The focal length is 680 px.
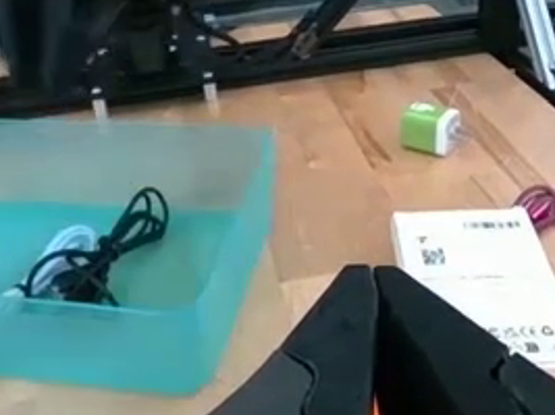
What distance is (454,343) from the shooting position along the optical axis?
0.250ft

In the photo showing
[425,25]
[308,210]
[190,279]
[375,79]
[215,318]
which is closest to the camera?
[215,318]

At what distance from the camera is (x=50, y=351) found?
0.351 m

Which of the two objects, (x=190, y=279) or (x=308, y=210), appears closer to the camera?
(x=190, y=279)

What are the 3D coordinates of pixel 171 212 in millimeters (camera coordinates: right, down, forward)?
(-77, 3, 497)

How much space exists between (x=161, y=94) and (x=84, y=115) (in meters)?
0.077

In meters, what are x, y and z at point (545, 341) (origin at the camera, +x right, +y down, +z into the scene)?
(0.138, 0.069, 0.344)

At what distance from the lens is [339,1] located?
0.660 metres

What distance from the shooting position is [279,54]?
687 millimetres

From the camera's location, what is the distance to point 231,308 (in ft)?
1.270

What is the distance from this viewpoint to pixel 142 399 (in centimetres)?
35.7

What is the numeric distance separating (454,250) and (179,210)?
0.675 ft

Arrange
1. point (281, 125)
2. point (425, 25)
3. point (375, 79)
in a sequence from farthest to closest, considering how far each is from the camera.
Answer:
point (425, 25), point (375, 79), point (281, 125)

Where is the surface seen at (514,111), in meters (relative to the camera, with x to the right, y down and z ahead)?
(0.214, -0.087, 0.597)

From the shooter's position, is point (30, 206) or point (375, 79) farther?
point (375, 79)

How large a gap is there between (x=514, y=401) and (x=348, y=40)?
0.692 metres

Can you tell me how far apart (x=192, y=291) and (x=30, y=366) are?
4.11 inches

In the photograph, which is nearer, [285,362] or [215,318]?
[285,362]

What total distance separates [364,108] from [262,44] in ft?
0.529

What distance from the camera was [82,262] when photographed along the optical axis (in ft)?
1.343

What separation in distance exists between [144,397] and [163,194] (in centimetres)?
17.9

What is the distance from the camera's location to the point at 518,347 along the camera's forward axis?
34.1cm

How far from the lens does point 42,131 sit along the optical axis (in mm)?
496
